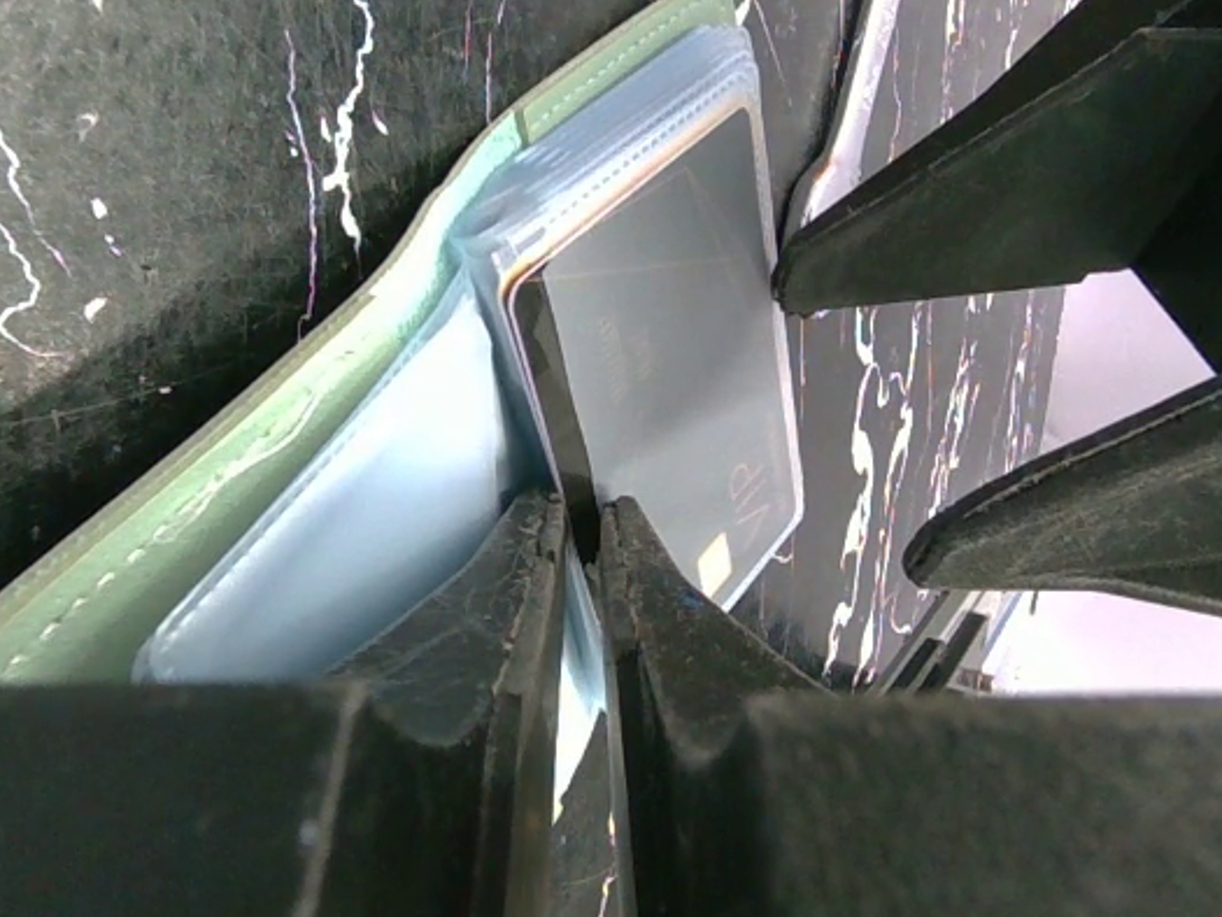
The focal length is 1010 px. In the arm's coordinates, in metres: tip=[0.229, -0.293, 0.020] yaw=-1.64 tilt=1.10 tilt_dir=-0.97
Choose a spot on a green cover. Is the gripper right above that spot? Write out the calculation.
Green cover: at (66, 624)
Going straight down, the gripper lands at: (511, 498)
Offset right in the picture ≈ -0.074 m
Offset up in the picture ≈ 0.015 m (measured parallel to the ground, though from here the point appears below the landing spot)
Picture right, in the arm's axes = (cos(yaw), sin(yaw)) = (cos(-1.64), sin(-1.64)) = (-0.069, -0.998)
Picture up, in the arm's axes = (-sin(yaw), cos(yaw)) = (0.998, -0.069)
Move = offset right · picture right + offset up · picture up = -0.074 · (-0.069, -0.998) + 0.015 · (0.998, -0.069) = (0.020, 0.073) m
Goal = tip + move = (0.229, -0.293) + (0.020, 0.073) = (0.249, -0.220) m
Length of the move = √(0.020² + 0.073²) = 0.076 m
Lined up (within 0.02 m)? 0.076 ≥ 0.02, so no
